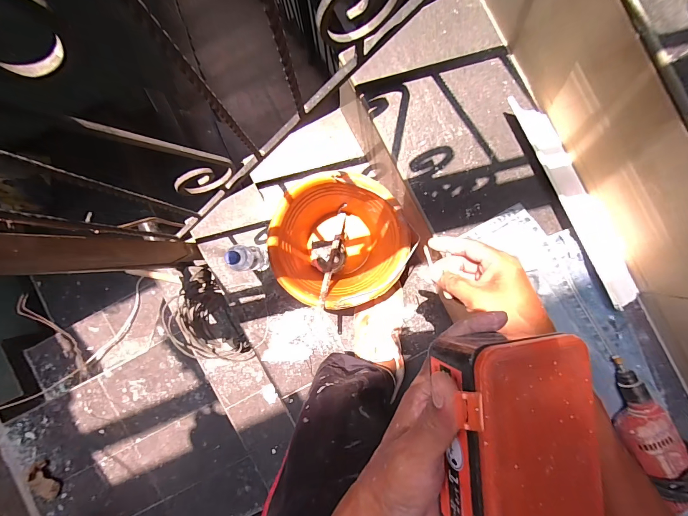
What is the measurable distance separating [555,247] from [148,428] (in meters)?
1.651

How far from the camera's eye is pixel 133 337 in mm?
1598

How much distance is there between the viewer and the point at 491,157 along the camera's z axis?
562 millimetres

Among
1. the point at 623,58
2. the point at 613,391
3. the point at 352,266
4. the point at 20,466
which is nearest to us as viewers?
the point at 623,58

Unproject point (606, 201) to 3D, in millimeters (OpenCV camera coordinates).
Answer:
(439, -95, 543)

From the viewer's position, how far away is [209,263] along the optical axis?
0.974 m

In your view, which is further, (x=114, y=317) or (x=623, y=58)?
(x=114, y=317)

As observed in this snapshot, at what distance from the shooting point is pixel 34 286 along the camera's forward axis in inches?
67.82

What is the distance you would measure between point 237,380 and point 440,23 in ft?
3.896

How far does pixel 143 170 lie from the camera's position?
184.4 cm

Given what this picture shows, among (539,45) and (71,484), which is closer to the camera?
(539,45)

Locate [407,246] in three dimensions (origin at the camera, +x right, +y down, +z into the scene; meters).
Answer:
(0.119, -0.022, 0.611)

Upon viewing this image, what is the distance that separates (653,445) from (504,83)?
2.047 feet

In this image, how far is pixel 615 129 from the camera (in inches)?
20.36

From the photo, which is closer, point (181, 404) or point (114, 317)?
point (181, 404)

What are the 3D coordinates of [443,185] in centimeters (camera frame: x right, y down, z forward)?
(17.2, -12.5, 56.1)

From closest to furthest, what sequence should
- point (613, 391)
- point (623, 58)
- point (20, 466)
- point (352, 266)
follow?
point (623, 58) < point (613, 391) < point (352, 266) < point (20, 466)

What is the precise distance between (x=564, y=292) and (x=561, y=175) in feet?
0.648

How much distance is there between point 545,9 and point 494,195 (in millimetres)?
267

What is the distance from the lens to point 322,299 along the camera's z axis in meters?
0.608

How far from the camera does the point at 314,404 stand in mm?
447

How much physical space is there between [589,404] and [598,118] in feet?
1.726

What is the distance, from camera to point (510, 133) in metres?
0.559
